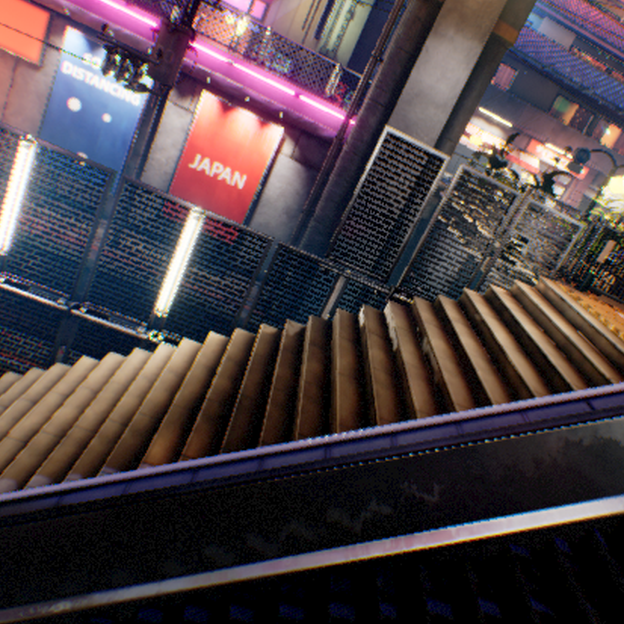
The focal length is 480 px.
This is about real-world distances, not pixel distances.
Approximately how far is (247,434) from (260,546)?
5.61ft

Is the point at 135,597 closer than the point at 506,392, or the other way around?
the point at 135,597

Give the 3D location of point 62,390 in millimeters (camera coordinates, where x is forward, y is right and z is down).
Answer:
(7922, -3639, 1110)

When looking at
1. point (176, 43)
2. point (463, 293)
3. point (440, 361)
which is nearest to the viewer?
point (440, 361)

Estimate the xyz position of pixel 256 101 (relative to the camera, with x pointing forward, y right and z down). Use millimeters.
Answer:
(15587, -1778, -6934)

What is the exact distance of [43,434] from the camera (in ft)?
22.4

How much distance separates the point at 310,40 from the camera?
25.9 meters

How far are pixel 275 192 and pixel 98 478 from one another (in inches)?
539

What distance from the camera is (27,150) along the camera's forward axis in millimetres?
7527

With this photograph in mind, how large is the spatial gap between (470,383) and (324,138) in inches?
482

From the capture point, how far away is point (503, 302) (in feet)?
23.4

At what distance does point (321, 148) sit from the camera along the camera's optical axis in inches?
639

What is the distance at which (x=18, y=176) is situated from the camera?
25.2ft

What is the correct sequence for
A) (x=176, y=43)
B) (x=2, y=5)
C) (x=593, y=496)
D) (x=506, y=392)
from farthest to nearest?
(x=2, y=5) > (x=176, y=43) > (x=506, y=392) > (x=593, y=496)

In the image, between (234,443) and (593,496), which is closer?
(593,496)

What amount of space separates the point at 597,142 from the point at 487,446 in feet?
89.9

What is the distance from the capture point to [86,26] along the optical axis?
15.2 metres

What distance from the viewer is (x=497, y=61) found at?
1275 centimetres

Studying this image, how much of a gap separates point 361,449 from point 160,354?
5.09 meters

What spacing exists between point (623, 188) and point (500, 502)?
6119 millimetres

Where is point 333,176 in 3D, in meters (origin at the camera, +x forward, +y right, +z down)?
(14.56, 0.70, -4.22)

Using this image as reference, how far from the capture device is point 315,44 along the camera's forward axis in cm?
2593

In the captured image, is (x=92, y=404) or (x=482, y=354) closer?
(x=482, y=354)
